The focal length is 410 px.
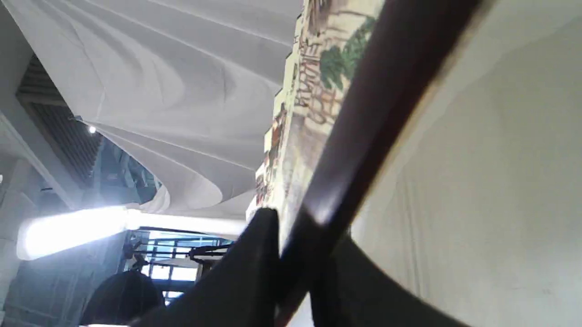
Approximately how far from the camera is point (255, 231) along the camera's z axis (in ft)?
0.325

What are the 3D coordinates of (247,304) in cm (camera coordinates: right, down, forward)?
(-0.8, 2.5, 6.7)

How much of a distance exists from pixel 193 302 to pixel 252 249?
0.076ft

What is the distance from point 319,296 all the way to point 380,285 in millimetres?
17

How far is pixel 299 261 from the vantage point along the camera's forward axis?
0.090 m

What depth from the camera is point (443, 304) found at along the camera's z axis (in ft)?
0.921

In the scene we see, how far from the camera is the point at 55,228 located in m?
0.424

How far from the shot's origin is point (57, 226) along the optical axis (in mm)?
428

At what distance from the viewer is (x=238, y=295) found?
0.071 metres

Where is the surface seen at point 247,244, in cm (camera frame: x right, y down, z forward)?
(-1.0, 2.1, 9.2)

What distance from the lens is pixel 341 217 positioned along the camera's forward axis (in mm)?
79

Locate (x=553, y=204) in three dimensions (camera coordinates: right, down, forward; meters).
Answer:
(0.135, 0.027, 0.211)

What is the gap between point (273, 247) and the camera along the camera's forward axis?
9.7 cm

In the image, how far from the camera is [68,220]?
1.481 ft

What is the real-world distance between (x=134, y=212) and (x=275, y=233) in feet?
1.868
